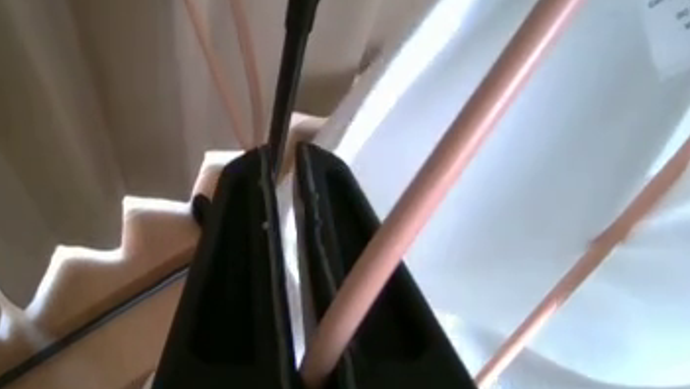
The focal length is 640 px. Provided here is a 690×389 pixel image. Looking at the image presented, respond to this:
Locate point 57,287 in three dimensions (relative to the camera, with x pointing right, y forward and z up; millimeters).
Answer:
(-549, 1154, -180)

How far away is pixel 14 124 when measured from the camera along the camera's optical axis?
2.608 ft

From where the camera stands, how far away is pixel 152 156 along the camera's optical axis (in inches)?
43.37

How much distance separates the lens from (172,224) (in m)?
1.26

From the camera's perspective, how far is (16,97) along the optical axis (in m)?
0.75

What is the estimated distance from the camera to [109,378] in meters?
1.10

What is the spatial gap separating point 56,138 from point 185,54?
0.22 meters

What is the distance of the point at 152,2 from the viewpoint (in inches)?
30.89

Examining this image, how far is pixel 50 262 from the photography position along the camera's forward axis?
45.29 inches

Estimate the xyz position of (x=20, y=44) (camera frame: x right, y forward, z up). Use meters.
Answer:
(-0.369, 0.680, 0.173)

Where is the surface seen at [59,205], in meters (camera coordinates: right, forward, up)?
(-0.486, 1.031, -0.018)

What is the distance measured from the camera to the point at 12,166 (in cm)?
87.8

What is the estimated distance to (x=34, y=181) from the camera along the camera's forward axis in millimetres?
935
